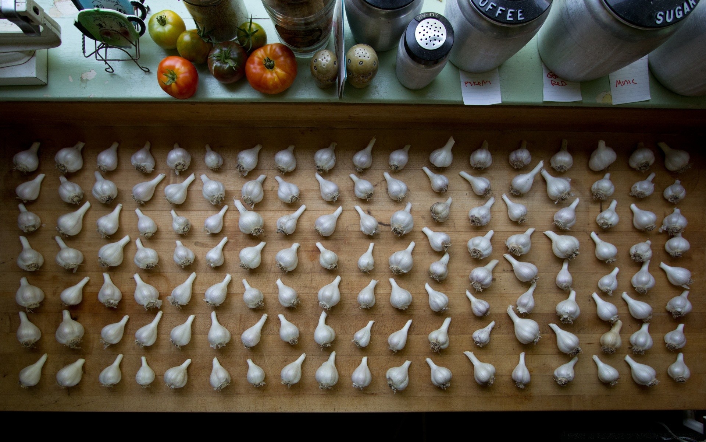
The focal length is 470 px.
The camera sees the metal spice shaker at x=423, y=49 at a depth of 57 cm.
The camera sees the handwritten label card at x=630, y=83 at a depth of 67 cm.
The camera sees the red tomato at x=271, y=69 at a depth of 62 cm.
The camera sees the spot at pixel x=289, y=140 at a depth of 77 cm.
